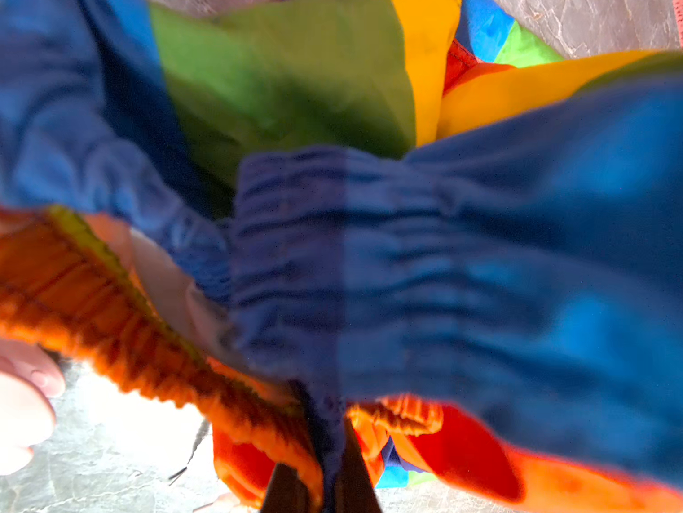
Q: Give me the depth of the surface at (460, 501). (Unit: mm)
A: 342
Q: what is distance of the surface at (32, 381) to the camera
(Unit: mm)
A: 118
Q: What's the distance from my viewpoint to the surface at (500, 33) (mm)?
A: 214
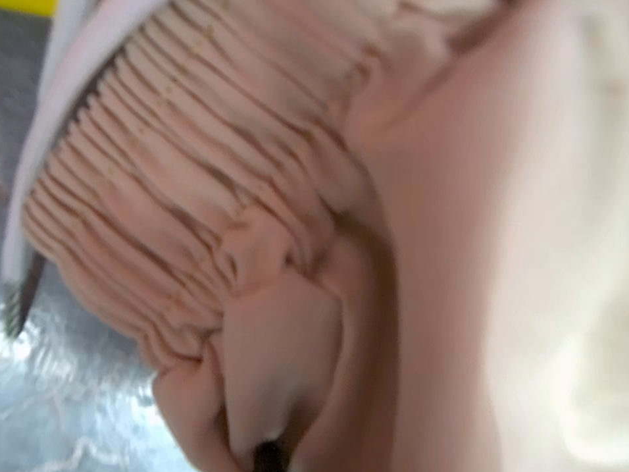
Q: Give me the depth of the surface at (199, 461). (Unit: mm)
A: 88
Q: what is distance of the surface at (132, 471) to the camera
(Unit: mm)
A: 113
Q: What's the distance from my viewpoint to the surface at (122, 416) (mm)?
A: 109
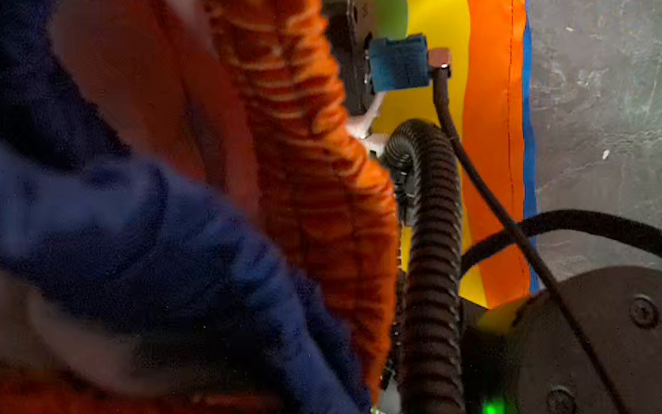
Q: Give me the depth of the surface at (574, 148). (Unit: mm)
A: 380
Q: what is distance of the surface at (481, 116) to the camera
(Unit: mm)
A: 324
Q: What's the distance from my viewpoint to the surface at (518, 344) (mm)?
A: 121
